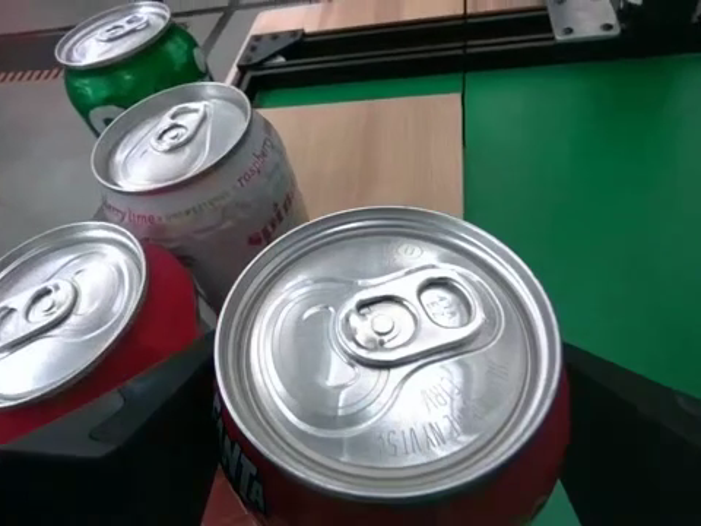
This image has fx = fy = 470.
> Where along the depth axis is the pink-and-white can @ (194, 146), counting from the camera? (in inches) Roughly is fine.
Roughly 6 inches.
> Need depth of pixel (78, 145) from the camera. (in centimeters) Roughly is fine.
Roughly 204 centimeters.
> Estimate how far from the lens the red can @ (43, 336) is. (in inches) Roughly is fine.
Roughly 4 inches.
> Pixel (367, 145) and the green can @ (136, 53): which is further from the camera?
Pixel (367, 145).
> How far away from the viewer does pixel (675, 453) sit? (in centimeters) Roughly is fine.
Roughly 6 centimeters.
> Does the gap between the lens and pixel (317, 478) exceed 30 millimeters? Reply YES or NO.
YES.
